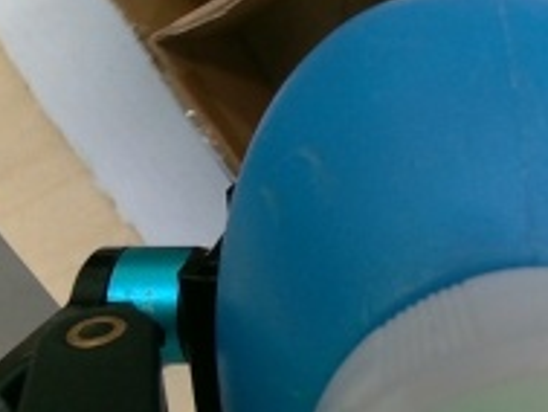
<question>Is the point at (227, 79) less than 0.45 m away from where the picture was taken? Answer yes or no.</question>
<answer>Yes.</answer>
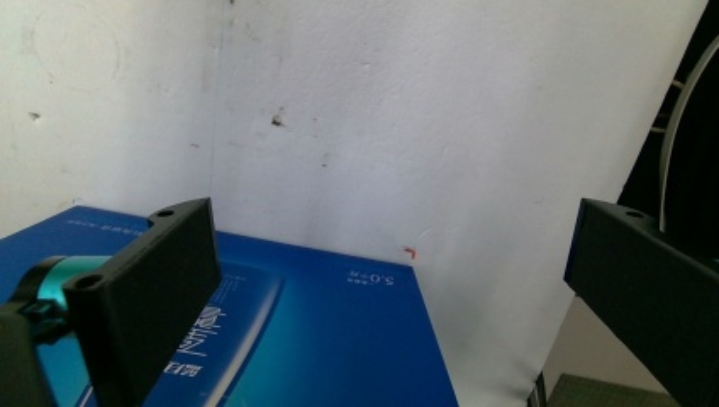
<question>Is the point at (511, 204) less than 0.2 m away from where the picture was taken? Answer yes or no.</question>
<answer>No.</answer>
